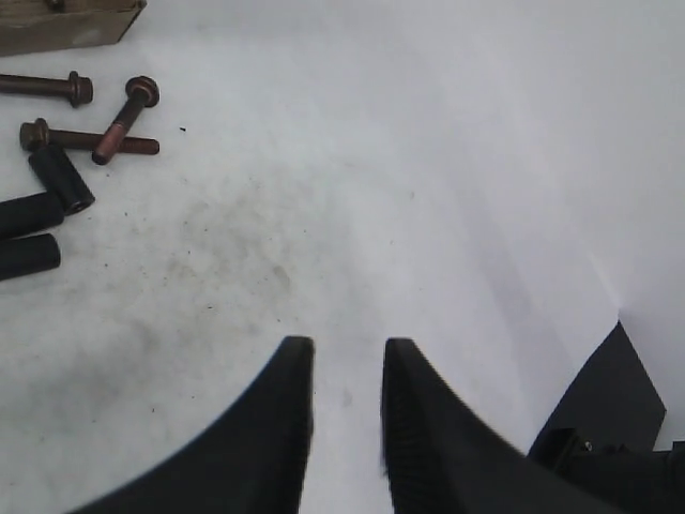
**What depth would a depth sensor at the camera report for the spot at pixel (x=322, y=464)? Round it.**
0.33 m

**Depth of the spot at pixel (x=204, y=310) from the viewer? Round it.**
0.31 m

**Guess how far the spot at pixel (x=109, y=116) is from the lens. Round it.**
0.32 m

